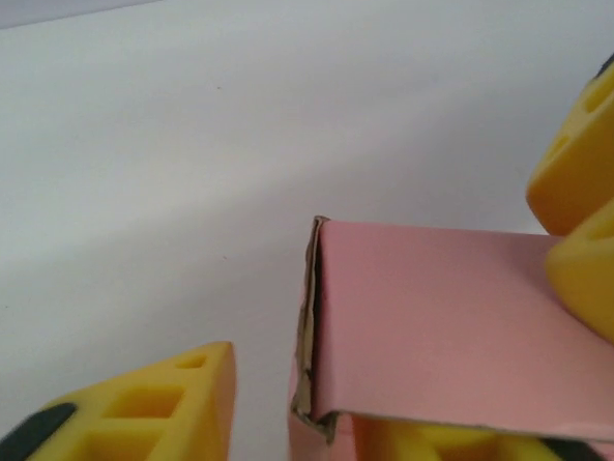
What translation of the gripper, in its own frame, lands the fingertips on the pink paper box at column 404, row 356?
A. 0.6 in right / 0.9 in down / 0.8 in back
B. 0.6 in right / 0.9 in up / 0.8 in back
-> B.
